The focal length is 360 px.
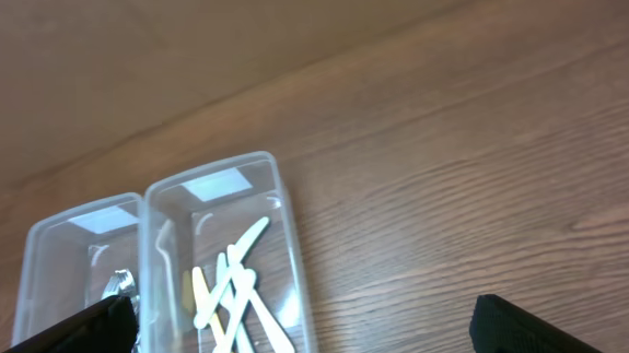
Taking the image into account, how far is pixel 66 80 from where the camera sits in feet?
1.623

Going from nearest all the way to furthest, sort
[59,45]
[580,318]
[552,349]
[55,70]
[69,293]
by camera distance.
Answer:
[552,349] → [580,318] → [59,45] → [55,70] → [69,293]

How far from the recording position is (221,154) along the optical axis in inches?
22.84

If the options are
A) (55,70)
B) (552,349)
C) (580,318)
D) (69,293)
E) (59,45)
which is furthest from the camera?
(69,293)

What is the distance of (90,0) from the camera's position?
1.328 feet

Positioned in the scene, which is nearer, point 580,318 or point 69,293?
point 580,318

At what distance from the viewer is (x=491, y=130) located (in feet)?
1.610

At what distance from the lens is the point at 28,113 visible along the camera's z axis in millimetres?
528

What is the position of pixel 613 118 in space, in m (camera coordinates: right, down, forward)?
(0.374, -0.073, 0.459)

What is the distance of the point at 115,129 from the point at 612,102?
75.2 centimetres

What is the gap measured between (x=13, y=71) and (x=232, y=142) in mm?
310

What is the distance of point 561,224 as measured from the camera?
42.6 cm

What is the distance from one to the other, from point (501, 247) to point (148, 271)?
0.428 metres

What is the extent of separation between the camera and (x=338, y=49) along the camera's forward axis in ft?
1.976

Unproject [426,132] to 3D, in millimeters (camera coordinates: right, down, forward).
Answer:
(158, -62, 512)

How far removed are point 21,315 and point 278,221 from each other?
0.354 m

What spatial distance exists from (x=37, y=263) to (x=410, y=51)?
63.6 centimetres

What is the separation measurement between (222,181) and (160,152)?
0.197m

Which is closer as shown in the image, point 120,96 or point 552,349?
point 552,349

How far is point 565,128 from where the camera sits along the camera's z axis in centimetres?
46.9

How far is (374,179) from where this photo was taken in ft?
1.649

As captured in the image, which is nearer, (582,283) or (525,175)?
(582,283)

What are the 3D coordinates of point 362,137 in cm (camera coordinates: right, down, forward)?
(7.1, -5.8, 53.2)
